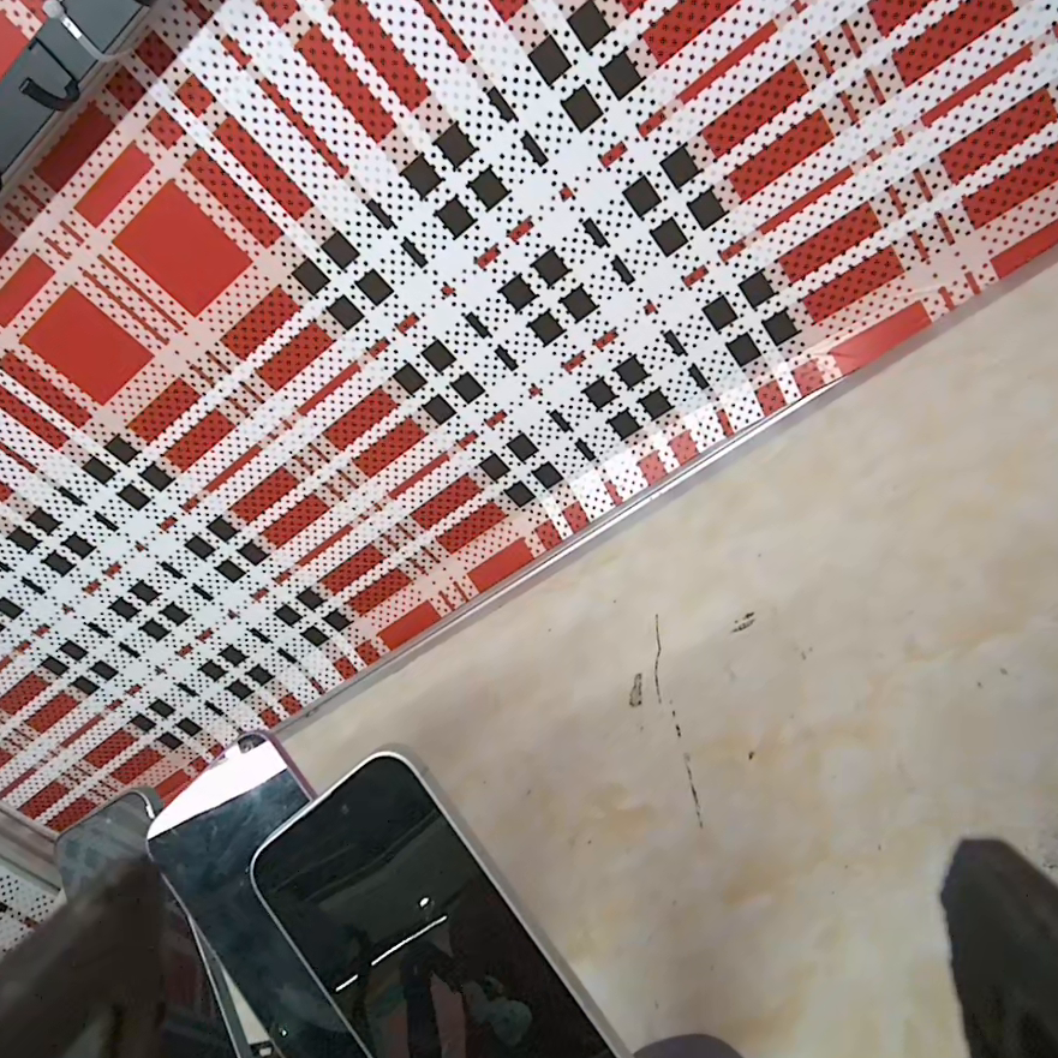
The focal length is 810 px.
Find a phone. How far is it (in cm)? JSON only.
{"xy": [483, 1033], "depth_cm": 26.4}
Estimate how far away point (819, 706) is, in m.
0.396
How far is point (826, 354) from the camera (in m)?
0.602
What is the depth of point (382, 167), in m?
0.545
